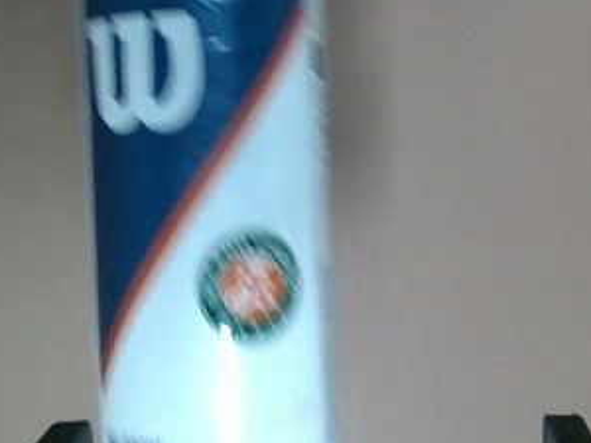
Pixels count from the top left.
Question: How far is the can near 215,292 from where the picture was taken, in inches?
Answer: 7.5 in

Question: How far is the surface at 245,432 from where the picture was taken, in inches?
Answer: 7.6 in

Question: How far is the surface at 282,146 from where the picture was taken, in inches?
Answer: 7.6 in

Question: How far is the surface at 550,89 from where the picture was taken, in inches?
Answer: 11.2 in

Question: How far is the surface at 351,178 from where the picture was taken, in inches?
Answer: 11.0 in

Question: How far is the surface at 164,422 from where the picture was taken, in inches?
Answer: 7.6 in

